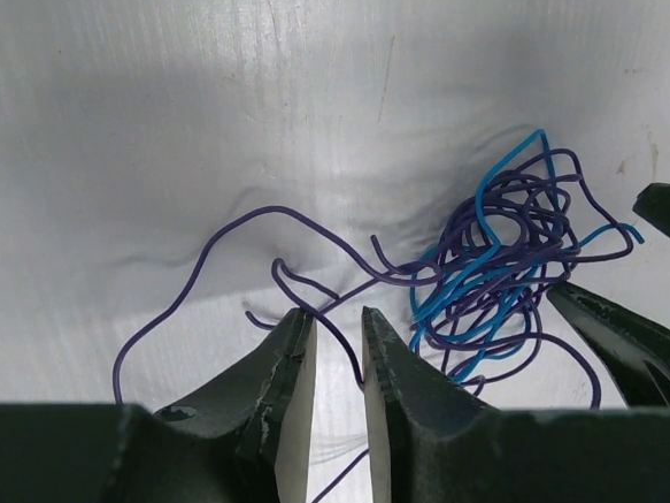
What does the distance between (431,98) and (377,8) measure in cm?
3.2

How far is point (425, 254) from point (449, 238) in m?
0.011

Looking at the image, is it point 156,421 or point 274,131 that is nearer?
point 156,421

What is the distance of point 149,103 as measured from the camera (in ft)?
0.426

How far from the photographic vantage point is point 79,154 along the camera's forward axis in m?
0.130

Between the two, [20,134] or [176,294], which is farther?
[176,294]

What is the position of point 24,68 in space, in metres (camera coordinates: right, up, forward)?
(-0.074, 0.044, 0.118)

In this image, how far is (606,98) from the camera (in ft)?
0.574

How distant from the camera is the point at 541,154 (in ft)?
0.573

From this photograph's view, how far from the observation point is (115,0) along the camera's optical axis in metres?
0.118

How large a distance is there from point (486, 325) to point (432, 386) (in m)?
0.115

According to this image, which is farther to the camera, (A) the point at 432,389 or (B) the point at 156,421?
(A) the point at 432,389

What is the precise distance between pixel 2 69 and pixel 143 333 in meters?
0.082

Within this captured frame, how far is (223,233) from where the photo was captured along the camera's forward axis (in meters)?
0.151

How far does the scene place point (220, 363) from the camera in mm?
172

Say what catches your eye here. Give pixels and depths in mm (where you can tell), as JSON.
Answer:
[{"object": "table", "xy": [22, 115], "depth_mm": 122}, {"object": "cables", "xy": [493, 266]}]

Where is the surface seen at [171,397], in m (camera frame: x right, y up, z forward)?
(-0.057, -0.051, 0.172)

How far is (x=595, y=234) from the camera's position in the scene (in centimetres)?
19.9
